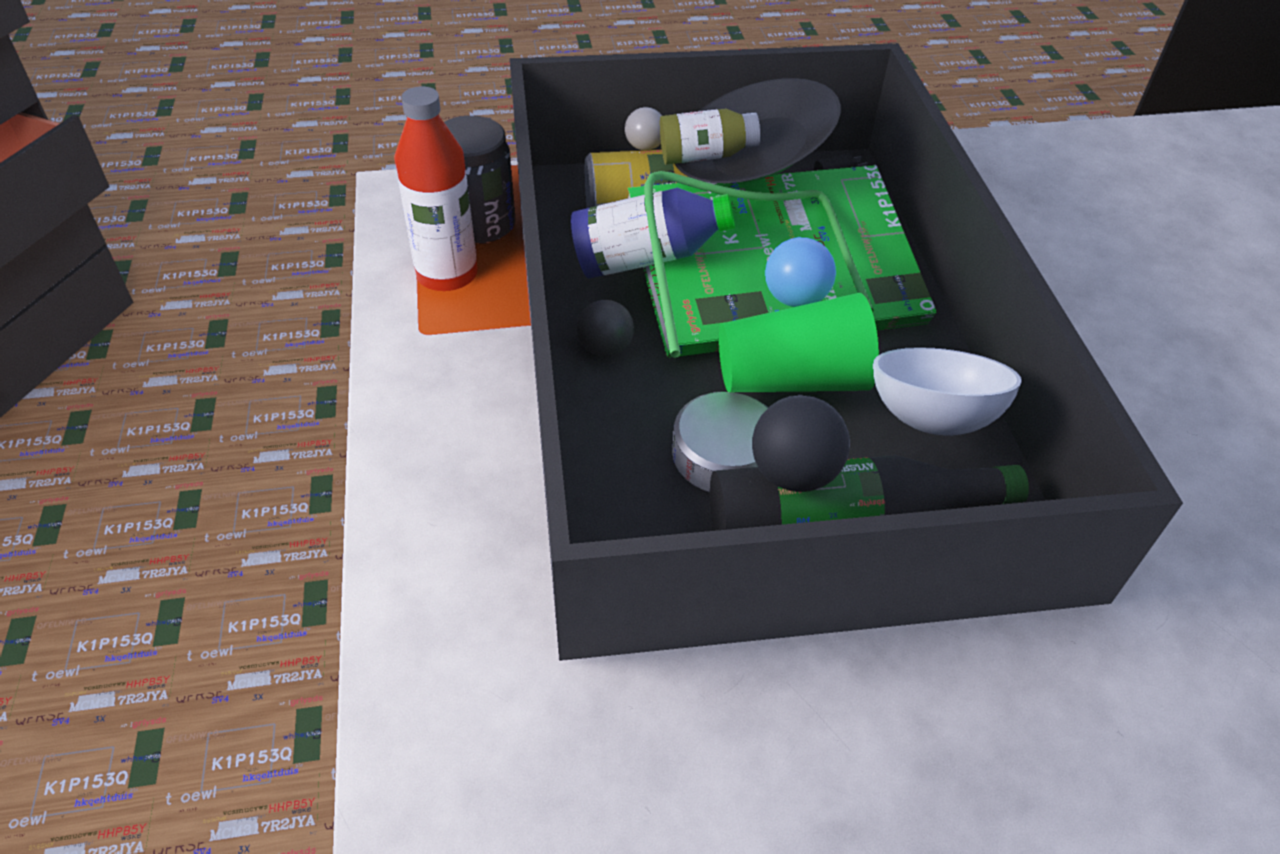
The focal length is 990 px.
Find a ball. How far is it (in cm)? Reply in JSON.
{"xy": [644, 128], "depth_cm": 93.9}
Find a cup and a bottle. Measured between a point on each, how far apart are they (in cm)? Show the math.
Cup: pixel (802, 348), depth ≈ 76.5 cm
Bottle: pixel (861, 492), depth ≈ 70.2 cm
Difference across the image ≈ 11.2 cm
Depth difference = 76.5 - 70.2 = 6.3 cm
Distance = √(difference across the image² + depth difference²) = √(11.2² + 6.3²) = 12.9 cm
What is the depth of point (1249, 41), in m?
1.73
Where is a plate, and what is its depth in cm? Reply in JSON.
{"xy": [782, 131], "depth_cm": 93.7}
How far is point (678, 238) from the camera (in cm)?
83.3
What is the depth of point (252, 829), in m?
1.42
